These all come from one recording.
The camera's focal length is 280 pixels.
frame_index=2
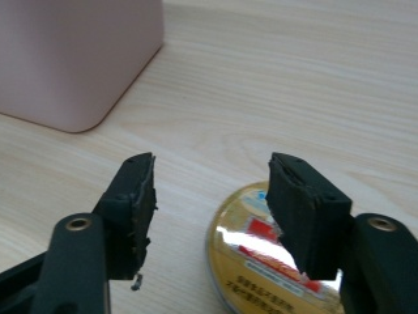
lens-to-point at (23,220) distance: 15.6 cm.
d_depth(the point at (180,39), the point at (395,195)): 10.6 cm.
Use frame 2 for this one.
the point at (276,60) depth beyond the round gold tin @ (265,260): 13.9 cm.
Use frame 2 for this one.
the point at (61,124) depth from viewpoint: 19.1 cm.
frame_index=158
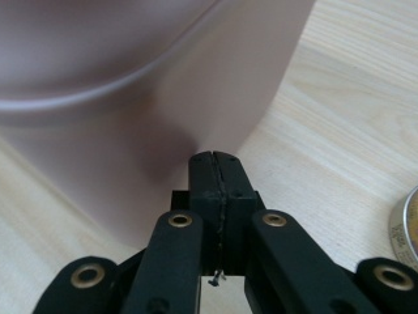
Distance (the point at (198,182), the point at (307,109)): 14.8 cm.
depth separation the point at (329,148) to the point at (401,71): 4.2 cm.
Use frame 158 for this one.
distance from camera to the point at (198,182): 8.8 cm.
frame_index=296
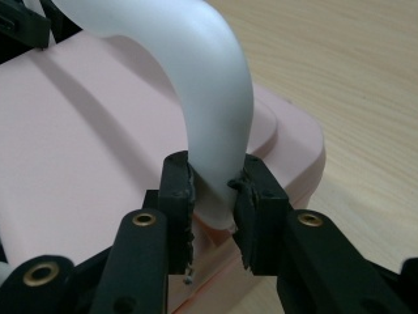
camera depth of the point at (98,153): 15.1 cm.
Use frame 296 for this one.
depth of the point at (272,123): 15.5 cm.
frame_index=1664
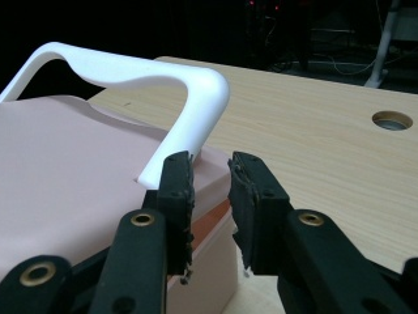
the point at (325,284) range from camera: 5.1 cm.
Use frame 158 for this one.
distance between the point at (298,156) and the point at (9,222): 17.8 cm.
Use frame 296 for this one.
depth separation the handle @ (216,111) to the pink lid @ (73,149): 7.7 cm.
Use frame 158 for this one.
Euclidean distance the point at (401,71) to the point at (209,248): 23.5 cm.
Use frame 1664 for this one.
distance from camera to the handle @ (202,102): 11.9 cm.
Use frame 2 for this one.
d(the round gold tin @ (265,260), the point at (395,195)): 10.3 cm.
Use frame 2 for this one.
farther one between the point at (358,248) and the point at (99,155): The point at (99,155).
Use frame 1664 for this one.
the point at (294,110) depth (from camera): 48.3 cm.
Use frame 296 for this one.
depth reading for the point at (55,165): 14.8 cm.
